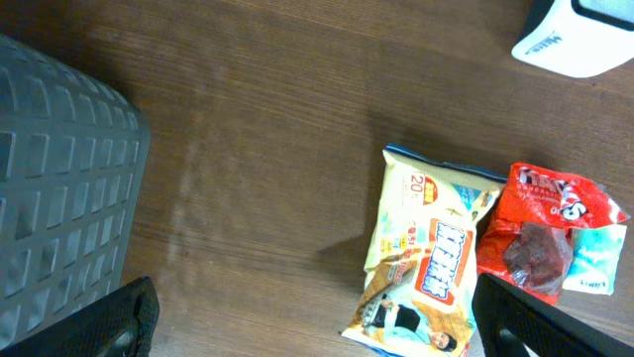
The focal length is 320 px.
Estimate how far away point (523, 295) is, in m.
0.077
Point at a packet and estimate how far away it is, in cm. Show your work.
Pixel: (412, 317)
Opposite edges: (370, 245), (474, 269)
Size in the image = sqrt((474 - 370)^2 + (269 - 245)^2) = 107 px
True size ≈ 10.4 cm
Depth = focal length * true size / size in the image = 320 * 10.4 / 107 = 31.1 cm
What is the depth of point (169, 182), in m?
0.356
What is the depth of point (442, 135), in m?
0.349
